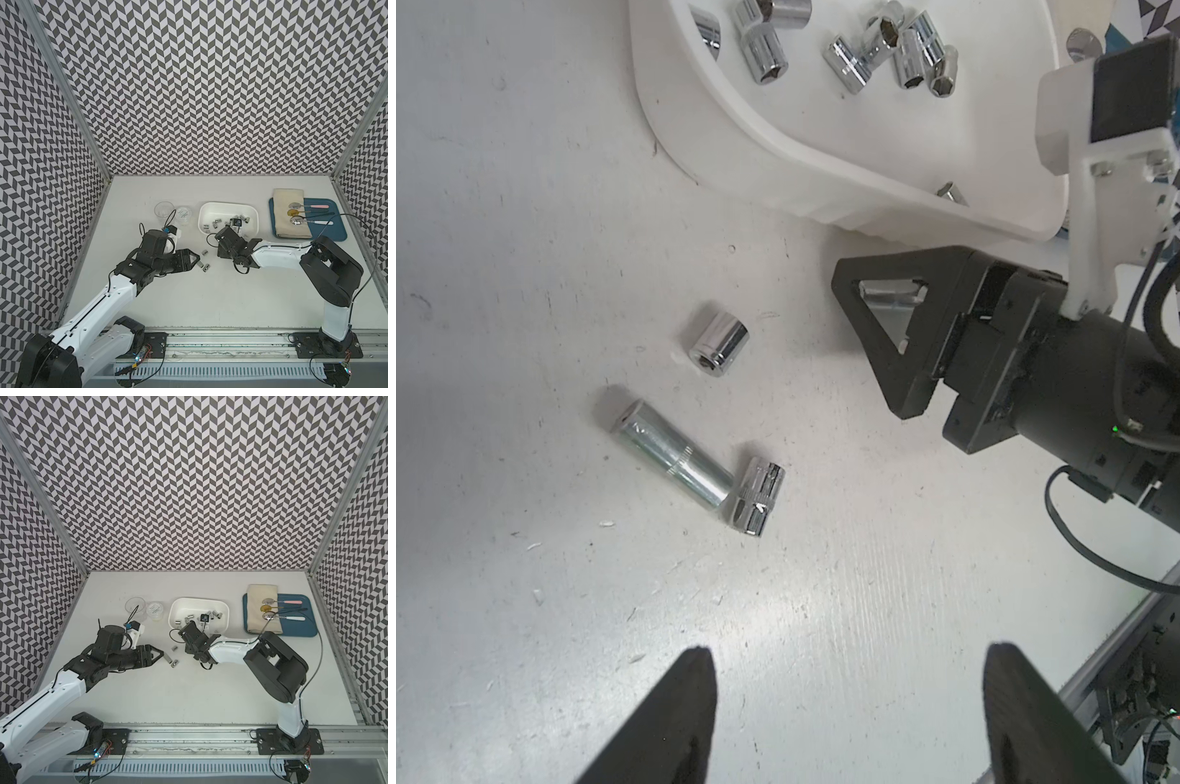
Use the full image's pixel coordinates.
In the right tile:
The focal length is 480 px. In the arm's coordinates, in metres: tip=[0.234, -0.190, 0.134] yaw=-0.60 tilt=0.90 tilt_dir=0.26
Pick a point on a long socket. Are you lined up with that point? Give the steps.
Long socket: pixel (671, 463)
Going straight down, the gripper lands at: (622, 558)
Error right in the image ≈ 0.014 m
Error up in the image ≈ 0.034 m
Image right, in the arm's axes = (cos(yaw), sin(yaw)) = (cos(-0.60), sin(-0.60)) = (0.825, -0.565)
Image up, in the arm's axes = (-sin(yaw), cos(yaw)) = (0.565, 0.825)
Move = error right · image right + error up · image up = 0.014 · (0.825, -0.565) + 0.034 · (0.565, 0.825) = (0.031, 0.020) m
Goal = tip + move = (0.234, -0.190) + (0.031, 0.020) = (0.265, -0.170) m
Length of the move = √(0.031² + 0.020²) = 0.037 m
Lined up (within 0.02 m)? 0.037 ≥ 0.02, so no
